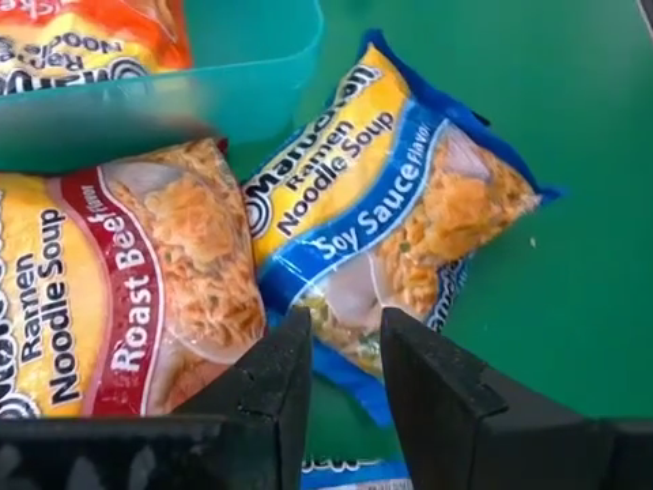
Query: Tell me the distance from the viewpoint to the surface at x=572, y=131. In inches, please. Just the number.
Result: 9.9
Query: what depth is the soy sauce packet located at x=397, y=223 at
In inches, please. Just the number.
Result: 7.1
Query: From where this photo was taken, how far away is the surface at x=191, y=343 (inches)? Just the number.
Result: 5.8
